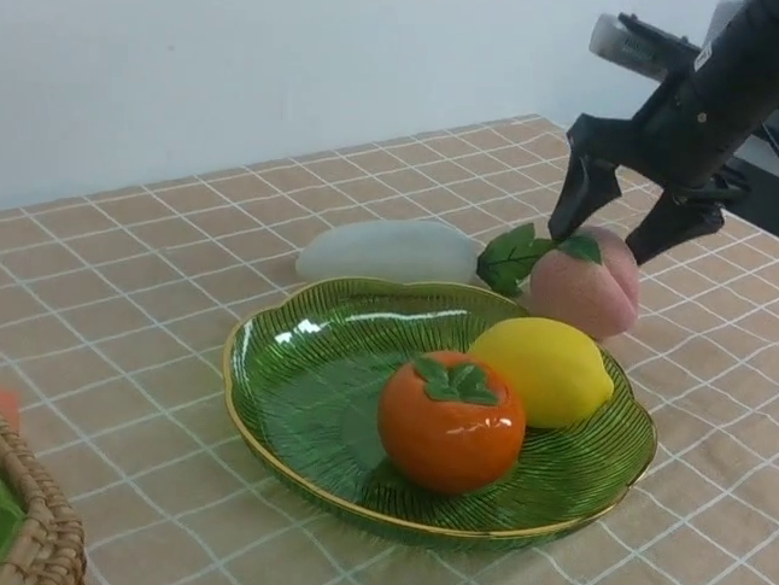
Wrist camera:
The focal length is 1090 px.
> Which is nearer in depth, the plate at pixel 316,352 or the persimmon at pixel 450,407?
persimmon
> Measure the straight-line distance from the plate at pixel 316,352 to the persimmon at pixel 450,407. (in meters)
0.139
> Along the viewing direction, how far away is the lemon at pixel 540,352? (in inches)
24.7
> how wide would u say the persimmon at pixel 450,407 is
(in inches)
3.1
